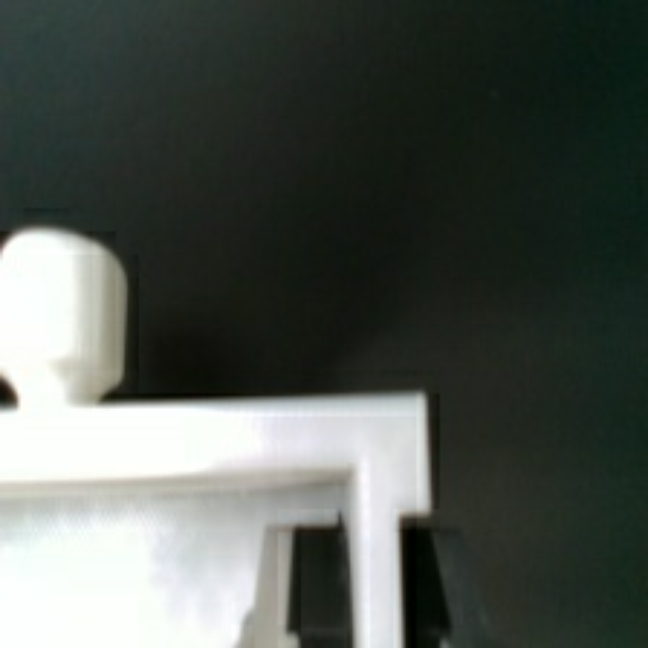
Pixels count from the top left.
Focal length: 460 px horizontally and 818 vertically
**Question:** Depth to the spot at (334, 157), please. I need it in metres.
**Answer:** roughly 0.110 metres

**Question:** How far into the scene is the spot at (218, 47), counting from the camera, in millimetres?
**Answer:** roughly 104 millimetres

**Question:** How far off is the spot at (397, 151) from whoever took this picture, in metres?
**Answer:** roughly 0.110 metres

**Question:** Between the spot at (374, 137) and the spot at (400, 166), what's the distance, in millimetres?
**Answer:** roughly 8 millimetres

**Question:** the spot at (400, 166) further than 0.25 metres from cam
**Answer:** no

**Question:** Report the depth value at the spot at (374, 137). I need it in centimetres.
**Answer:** roughly 11.0 centimetres

